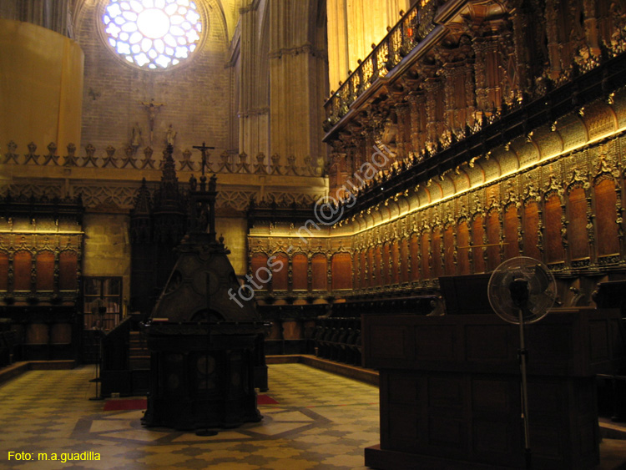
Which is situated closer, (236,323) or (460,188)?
(236,323)

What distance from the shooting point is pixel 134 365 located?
9.84 meters

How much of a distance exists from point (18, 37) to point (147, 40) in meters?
14.4

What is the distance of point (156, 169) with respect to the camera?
18.0m

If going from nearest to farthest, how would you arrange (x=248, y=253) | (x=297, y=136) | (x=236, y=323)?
(x=236, y=323), (x=248, y=253), (x=297, y=136)

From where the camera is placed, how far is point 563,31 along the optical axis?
958cm

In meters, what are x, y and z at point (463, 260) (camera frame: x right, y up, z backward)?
(2.70, -0.45, -11.89)

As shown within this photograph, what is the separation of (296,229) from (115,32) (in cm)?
2121

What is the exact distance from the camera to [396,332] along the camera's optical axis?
4.30 meters

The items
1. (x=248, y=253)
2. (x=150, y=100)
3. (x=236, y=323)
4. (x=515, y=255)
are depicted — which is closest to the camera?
(x=236, y=323)

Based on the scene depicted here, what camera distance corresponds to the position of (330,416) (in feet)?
22.9

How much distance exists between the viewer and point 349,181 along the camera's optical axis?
18688 millimetres

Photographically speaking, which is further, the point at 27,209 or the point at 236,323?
the point at 27,209

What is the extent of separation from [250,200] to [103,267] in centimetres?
423

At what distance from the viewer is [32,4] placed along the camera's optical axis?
24.2m

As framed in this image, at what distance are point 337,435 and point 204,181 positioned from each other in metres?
3.52

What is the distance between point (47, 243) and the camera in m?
16.3

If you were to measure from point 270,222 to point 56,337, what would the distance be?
20.0ft

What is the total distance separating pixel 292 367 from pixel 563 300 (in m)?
7.16

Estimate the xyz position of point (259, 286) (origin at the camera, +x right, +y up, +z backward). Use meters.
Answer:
(-1.42, -1.36, -17.42)

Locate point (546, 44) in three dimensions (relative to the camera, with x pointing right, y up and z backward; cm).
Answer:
(362, 295, -1028)

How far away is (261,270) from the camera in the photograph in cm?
1761

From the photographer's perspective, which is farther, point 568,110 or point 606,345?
point 568,110
